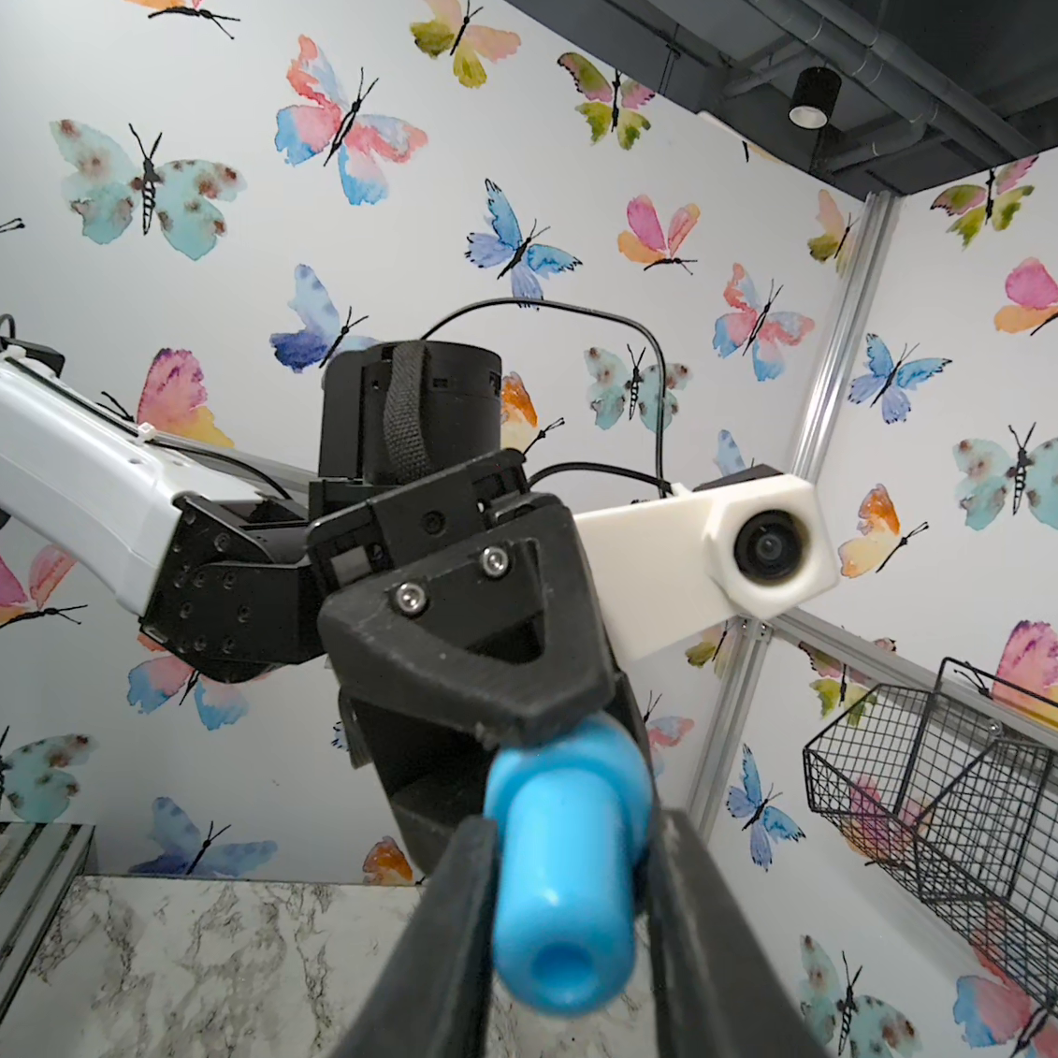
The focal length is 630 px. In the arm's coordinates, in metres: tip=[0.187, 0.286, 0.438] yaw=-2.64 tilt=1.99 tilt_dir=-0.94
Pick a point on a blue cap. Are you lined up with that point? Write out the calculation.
Blue cap: pixel (568, 797)
Spot straight below the gripper: (561, 854)
Offset right in the picture ≈ -0.004 m
Offset up in the picture ≈ -0.016 m (measured parallel to the ground, though from here the point appears above the landing spot)
Picture right, in the arm's axes = (cos(yaw), sin(yaw)) = (cos(-2.64), sin(-2.64)) = (-0.877, -0.481)
Picture up, in the arm's axes = (-sin(yaw), cos(yaw)) = (0.481, -0.877)
Move = offset right * picture right + offset up * picture up = -0.004 * (-0.877, -0.481) + (-0.016) * (0.481, -0.877) = (-0.004, 0.016) m
Goal = tip + move = (0.187, 0.286) + (-0.004, 0.016) = (0.183, 0.302) m
Length of the move = sqrt((-0.004)^2 + 0.016^2) = 0.016 m
Lined up (within 0.02 m)? 0.016 < 0.02, so yes
